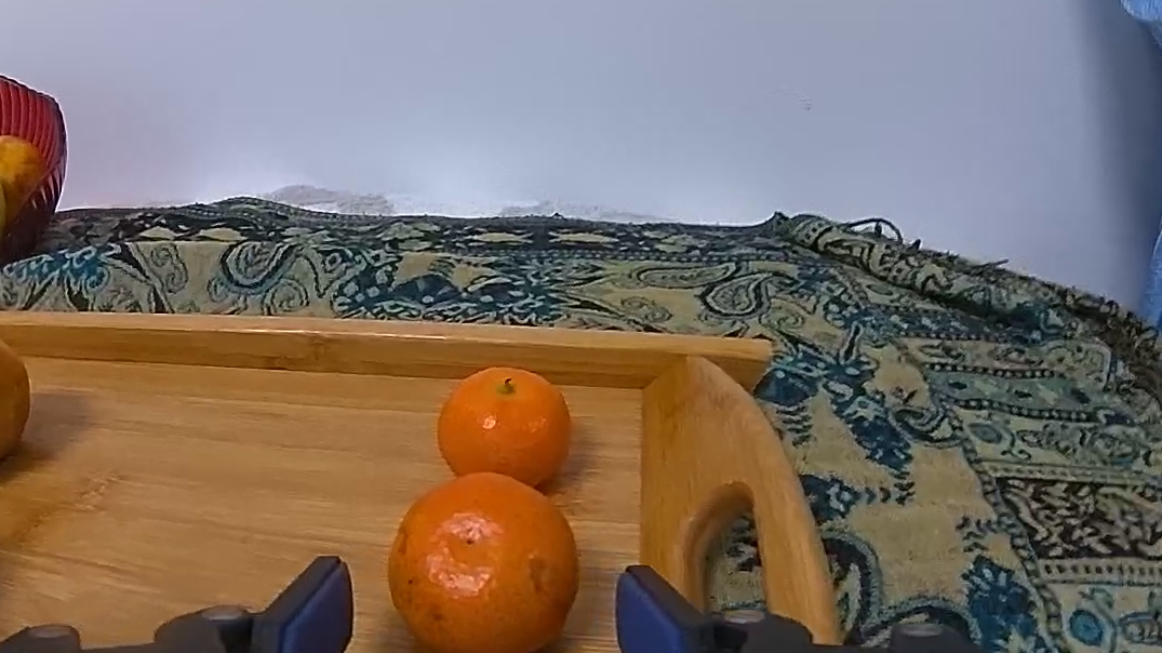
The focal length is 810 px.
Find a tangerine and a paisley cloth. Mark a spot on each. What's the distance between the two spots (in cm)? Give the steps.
Tangerine: pixel (486, 558), depth ≈ 16.3 cm
Paisley cloth: pixel (1022, 479), depth ≈ 23.7 cm
Difference in the image plane ≈ 18.7 cm
Depth difference = 23.7 - 16.3 = 7.4 cm
Straight-line distance = √(difference in the image plane² + depth difference²) = √(18.7² + 7.4²) = 20.1 cm
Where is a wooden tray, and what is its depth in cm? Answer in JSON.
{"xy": [186, 465], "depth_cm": 24.3}
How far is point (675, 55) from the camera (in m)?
0.488
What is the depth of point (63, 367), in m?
0.298
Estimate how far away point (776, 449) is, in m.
0.191
